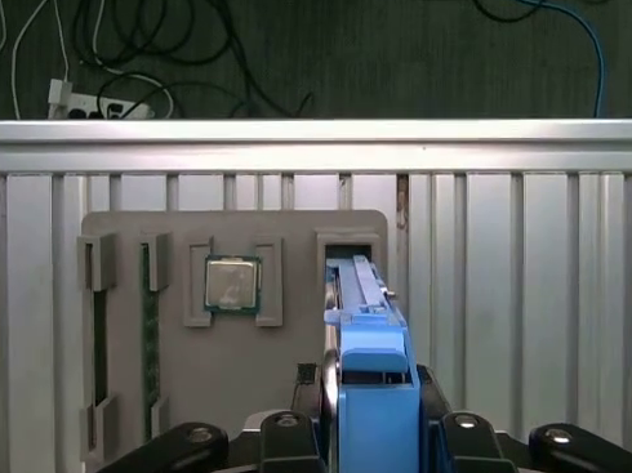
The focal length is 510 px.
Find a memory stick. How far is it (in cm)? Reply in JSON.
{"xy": [150, 317], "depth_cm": 33.2}
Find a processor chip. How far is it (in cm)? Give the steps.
Position in the image: (232, 285)
Edges: (231, 312), (233, 255)
Size in pixels = √((233 - 231)² + (312 - 255)²) = 57 px
Actual size ≈ 3.7 cm
Depth = focal length · actual size / size in pixels = 510 · 3.7 / 57 = 33.1 cm
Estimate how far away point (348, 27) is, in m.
1.194
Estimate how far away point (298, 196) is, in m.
0.354
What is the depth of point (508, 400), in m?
0.356
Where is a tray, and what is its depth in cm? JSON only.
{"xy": [129, 240], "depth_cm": 34.5}
